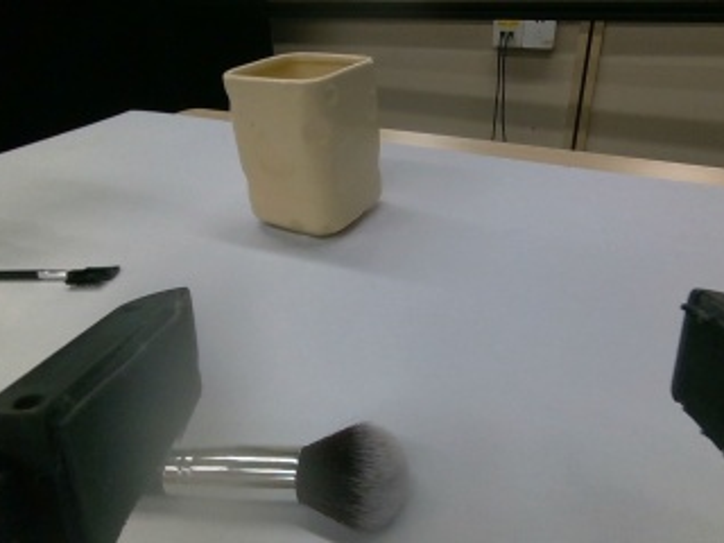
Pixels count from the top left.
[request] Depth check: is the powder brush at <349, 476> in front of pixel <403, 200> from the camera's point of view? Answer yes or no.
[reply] yes
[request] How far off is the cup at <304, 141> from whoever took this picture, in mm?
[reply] About 307 millimetres.
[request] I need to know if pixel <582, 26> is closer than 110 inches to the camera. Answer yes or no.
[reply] yes
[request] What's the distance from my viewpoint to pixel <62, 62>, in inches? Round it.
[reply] 40 inches, roughly.
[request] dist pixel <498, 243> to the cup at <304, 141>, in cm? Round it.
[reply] Close to 14 centimetres.
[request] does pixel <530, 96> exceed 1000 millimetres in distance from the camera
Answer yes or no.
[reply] yes
